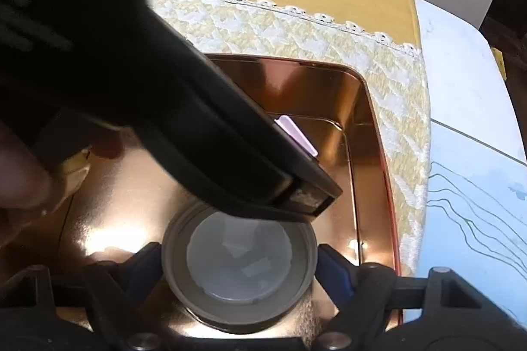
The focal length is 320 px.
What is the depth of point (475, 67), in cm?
30.1
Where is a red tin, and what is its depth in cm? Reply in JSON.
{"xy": [372, 121], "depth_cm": 16.4}
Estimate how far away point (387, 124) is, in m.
0.24
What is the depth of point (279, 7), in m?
0.33
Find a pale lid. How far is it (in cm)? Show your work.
Pixel: (239, 264)
Edges: (161, 258), (309, 286)
Size in pixels = sqrt((309 - 161)^2 + (286 - 258)^2) = 151 px
Actual size: about 6.2 cm
Distance from the camera = focal length * actual size / size in pixels = 320 * 6.2 / 151 = 13.1 cm
